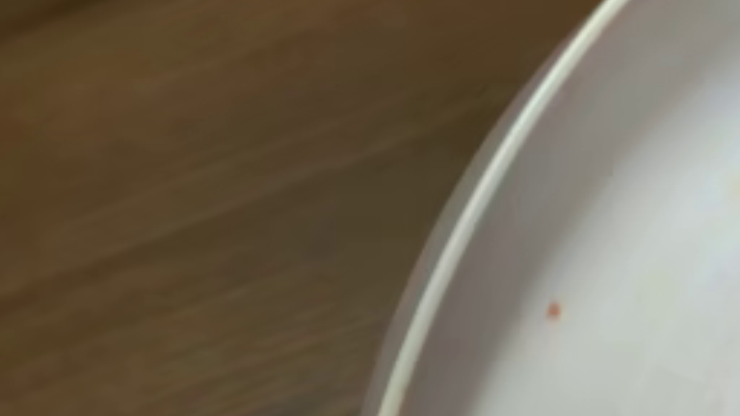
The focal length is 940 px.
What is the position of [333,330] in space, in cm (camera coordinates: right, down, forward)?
(-1.4, 4.6, 35.1)

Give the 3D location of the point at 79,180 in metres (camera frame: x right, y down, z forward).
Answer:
(-0.129, -0.012, 0.411)

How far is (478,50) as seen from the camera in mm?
426

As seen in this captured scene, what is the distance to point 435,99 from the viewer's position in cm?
41.3

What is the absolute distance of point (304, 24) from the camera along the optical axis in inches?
17.77

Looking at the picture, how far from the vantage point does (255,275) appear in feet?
1.213

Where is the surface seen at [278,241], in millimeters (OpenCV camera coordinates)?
(-37, 14, 379)

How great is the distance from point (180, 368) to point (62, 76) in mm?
178

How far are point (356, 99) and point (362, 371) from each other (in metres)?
0.133

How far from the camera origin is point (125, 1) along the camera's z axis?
0.478m

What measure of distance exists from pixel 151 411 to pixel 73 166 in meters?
0.131

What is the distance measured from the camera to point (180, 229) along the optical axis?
388mm

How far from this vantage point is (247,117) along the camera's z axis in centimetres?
42.1

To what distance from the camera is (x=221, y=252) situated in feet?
1.242

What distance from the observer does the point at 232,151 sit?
40.9 cm

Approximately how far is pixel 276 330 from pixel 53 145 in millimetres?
150
